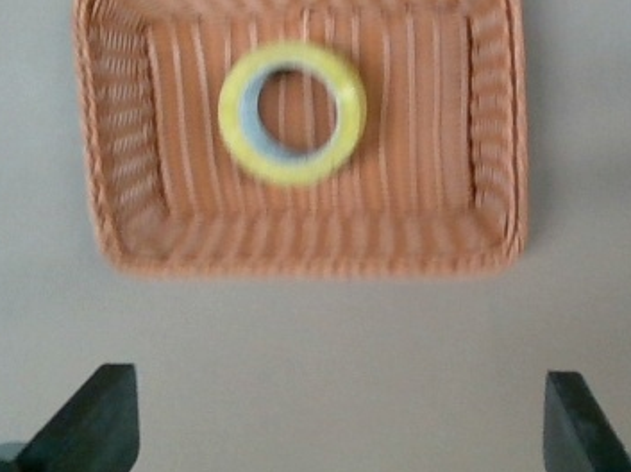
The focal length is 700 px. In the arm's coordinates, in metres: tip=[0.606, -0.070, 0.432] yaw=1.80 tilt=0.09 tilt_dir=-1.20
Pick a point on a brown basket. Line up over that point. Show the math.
Brown basket: at (429, 193)
Spot straight below the gripper: (419, 169)
Error right in the picture ≈ 0.009 m
Error up in the picture ≈ -0.022 m
Picture right, in the arm's axes = (cos(yaw), sin(yaw)) = (cos(1.80), sin(1.80)) = (-0.227, 0.974)
Picture up, in the arm's axes = (-sin(yaw), cos(yaw)) = (-0.974, -0.227)
Move = error right · picture right + error up · picture up = 0.009 · (-0.227, 0.974) + (-0.022) · (-0.974, -0.227) = (0.019, 0.014) m
Goal = tip + move = (0.606, -0.070) + (0.019, 0.014) = (0.625, -0.056) m
Length of the move = √(0.019² + 0.014²) = 0.024 m
Lined up before moving (within 0.02 m)? 0.024 ≥ 0.02, so no
